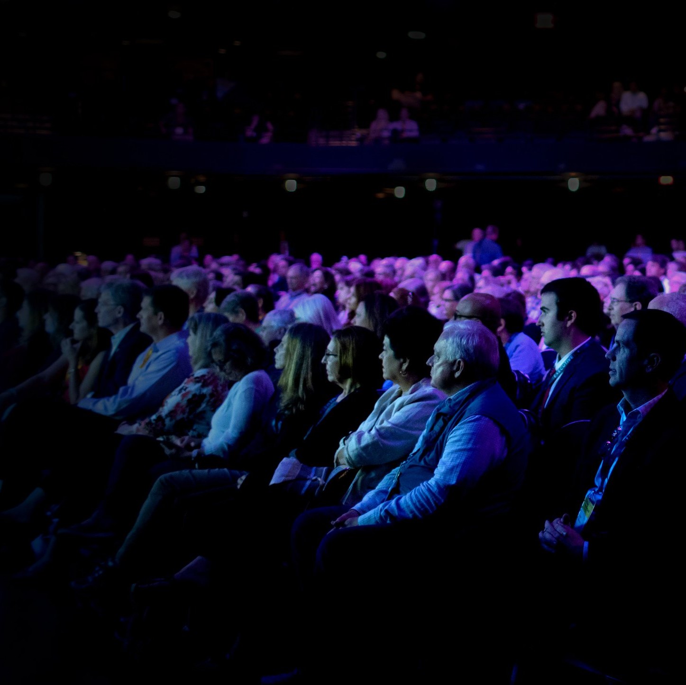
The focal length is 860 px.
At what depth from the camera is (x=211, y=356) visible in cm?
386

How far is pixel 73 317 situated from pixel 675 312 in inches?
126

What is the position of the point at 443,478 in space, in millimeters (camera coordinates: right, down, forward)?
(291, 396, 2486)

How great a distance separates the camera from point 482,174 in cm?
1507

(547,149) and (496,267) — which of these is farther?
(547,149)

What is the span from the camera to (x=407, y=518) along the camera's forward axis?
8.30 ft

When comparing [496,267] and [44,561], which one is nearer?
[44,561]

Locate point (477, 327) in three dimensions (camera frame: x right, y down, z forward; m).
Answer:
(0.42, -0.05, 2.68)

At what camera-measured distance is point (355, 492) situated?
3.04m

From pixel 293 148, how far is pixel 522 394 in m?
12.0

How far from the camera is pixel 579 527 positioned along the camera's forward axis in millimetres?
2508

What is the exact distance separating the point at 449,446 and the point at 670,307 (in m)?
1.49

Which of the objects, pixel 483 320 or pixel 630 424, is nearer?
pixel 630 424

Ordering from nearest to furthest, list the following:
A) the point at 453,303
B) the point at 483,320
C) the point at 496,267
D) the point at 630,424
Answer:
the point at 630,424
the point at 483,320
the point at 453,303
the point at 496,267

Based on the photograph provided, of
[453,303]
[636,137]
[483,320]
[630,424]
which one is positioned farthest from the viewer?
[636,137]

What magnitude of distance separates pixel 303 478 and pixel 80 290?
408 cm

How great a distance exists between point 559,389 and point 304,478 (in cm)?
104

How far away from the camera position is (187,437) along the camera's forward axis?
150 inches

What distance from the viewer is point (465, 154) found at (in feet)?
48.2

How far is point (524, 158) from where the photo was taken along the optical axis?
47.7 ft

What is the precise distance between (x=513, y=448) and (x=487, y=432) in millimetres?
122

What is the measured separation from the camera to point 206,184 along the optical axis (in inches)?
653

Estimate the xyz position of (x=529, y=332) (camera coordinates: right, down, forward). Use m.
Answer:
(1.22, -0.06, 5.61)
